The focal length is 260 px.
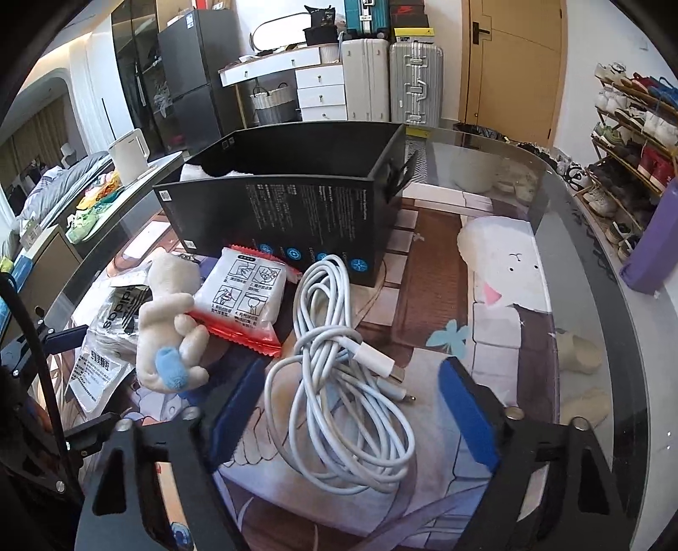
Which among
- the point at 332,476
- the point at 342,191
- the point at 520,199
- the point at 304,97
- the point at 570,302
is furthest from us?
the point at 304,97

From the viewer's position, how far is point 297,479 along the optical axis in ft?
0.317

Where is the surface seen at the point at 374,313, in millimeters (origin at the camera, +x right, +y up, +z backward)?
(13, -12, -154)

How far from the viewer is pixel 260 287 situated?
14.2cm

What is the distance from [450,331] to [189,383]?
0.461 ft

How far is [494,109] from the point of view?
5.078ft

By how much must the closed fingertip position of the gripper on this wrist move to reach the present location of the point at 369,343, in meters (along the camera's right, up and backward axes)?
(0.009, 0.009, -0.012)

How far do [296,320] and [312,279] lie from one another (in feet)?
0.087

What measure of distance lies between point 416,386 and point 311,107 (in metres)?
2.016

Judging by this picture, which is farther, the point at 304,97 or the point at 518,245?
the point at 304,97

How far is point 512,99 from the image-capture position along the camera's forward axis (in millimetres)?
1415

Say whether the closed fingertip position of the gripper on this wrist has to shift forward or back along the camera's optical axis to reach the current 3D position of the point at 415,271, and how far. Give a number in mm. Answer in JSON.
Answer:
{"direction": "forward", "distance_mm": 44}

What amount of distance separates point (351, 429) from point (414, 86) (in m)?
1.849

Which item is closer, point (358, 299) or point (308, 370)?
point (308, 370)

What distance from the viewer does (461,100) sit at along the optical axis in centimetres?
159.0

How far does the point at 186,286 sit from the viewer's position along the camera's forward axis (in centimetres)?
13.0

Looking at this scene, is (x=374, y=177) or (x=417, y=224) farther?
(x=417, y=224)

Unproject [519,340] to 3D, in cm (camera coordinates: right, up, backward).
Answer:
(10.3, -2.9, -13.4)

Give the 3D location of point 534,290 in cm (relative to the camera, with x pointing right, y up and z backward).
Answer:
(13.3, 0.2, -15.6)

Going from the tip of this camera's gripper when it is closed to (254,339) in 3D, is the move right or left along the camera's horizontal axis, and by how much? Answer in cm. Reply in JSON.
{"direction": "left", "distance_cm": 5.4}

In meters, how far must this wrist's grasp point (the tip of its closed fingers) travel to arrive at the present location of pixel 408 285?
0.065

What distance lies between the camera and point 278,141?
21.1 centimetres

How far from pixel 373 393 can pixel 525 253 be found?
6.70 inches

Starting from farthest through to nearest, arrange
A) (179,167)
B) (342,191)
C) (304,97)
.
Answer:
(304,97), (179,167), (342,191)

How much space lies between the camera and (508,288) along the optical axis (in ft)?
0.521

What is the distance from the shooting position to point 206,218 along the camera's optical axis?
0.159 metres

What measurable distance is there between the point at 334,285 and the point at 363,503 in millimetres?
111
